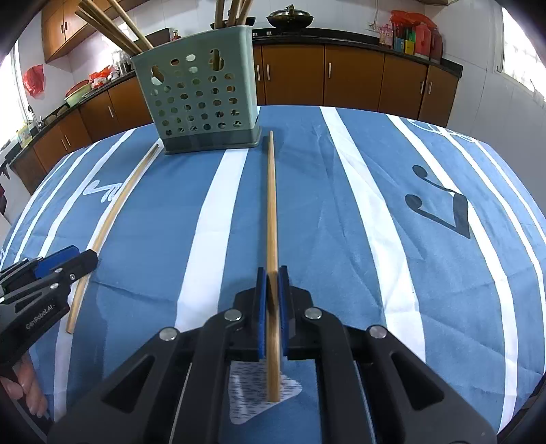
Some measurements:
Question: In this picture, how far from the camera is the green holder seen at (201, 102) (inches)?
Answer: Around 7.6 in

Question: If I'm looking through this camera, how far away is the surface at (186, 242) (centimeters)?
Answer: Around 15.2 cm

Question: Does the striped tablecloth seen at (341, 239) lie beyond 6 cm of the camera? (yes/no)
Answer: Yes

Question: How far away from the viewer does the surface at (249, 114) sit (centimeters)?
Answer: Around 20.6 cm

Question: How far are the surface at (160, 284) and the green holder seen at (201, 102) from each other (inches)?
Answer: Around 7.3 in

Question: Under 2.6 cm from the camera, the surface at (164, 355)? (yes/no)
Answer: No

